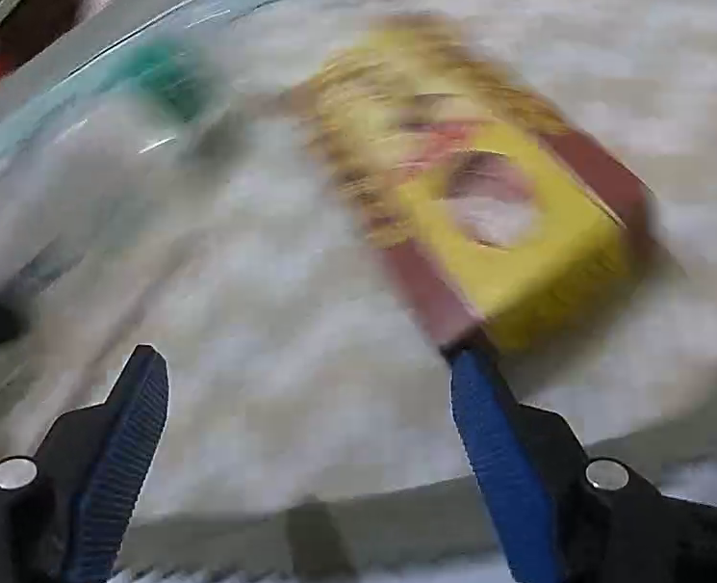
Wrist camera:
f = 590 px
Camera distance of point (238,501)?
about 159 millimeters
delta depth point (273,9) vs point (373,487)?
about 163 millimeters
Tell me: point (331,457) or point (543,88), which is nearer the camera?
point (331,457)
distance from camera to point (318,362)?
about 171 millimeters
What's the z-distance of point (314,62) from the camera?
about 254 millimeters
